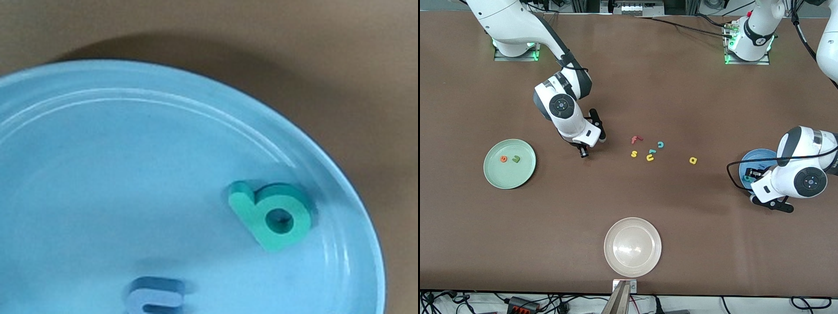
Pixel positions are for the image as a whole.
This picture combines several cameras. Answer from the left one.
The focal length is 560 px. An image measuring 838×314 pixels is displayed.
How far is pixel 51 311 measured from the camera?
0.255 meters

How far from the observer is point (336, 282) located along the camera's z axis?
0.230 meters

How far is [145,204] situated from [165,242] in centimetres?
1.9

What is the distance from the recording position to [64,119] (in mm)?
206

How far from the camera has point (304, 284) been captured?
23.6 centimetres

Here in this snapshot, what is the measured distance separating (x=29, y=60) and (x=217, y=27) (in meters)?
0.070

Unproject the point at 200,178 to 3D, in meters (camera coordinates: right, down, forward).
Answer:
(-0.003, 0.008, 0.217)

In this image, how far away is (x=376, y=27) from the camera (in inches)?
7.48

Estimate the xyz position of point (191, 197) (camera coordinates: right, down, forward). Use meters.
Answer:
(-0.007, 0.016, 0.222)

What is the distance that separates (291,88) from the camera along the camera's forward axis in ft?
0.664

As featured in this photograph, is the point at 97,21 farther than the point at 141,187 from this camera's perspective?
No

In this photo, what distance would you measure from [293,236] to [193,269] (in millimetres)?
47

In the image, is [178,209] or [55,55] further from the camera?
[178,209]

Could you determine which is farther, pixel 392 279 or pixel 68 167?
pixel 392 279

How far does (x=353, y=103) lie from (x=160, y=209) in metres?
0.086

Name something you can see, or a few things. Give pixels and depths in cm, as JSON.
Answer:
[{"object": "blue plate", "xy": [29, 194], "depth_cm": 22.6}]

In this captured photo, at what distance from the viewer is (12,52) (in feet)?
0.672

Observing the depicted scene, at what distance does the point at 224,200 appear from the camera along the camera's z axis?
0.221m
